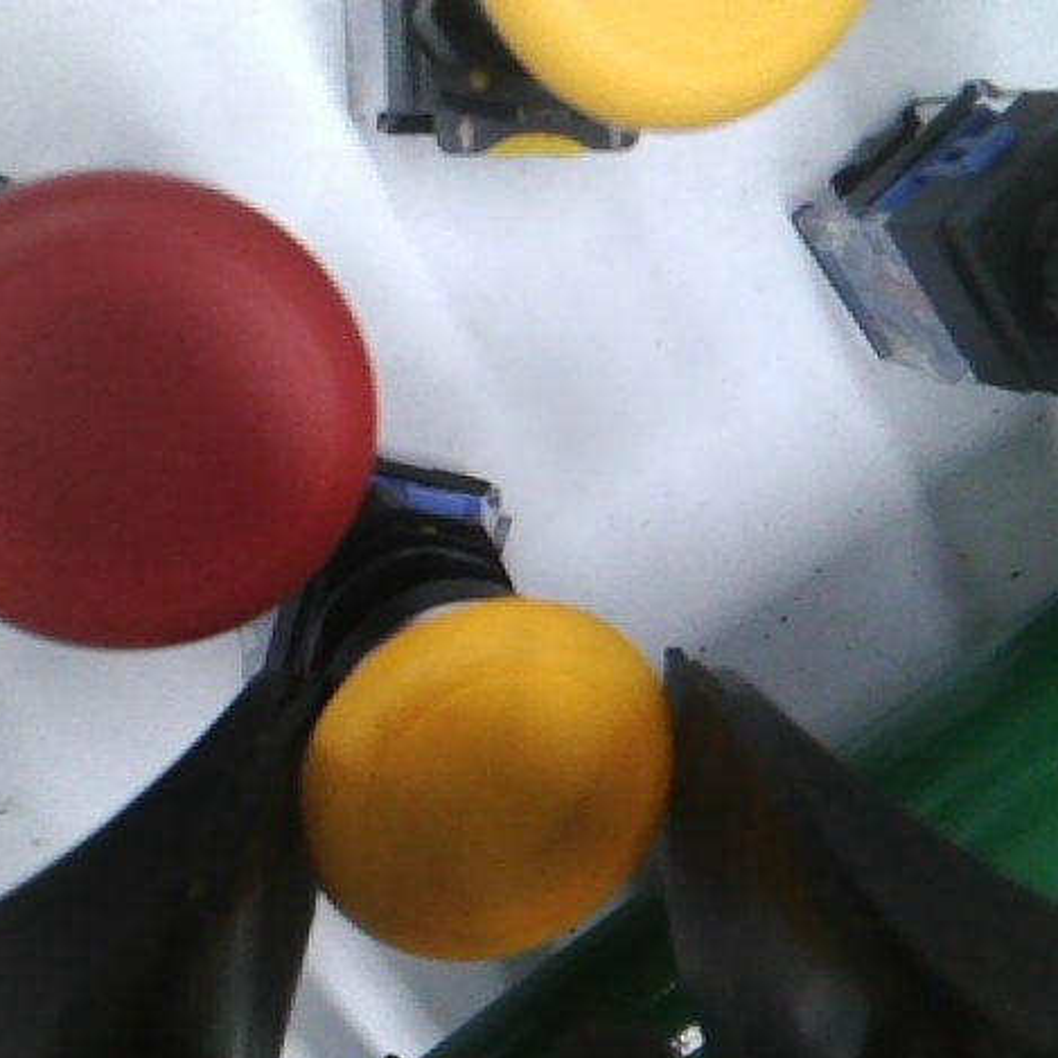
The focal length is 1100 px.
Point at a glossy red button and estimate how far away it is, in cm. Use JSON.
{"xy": [118, 409], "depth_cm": 8.3}
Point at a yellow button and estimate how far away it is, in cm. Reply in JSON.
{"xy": [481, 777], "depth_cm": 10.4}
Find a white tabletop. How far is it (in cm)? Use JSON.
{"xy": [668, 431], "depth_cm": 18.6}
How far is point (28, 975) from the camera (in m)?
0.065
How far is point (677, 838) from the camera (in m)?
0.117
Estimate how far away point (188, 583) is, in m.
0.088
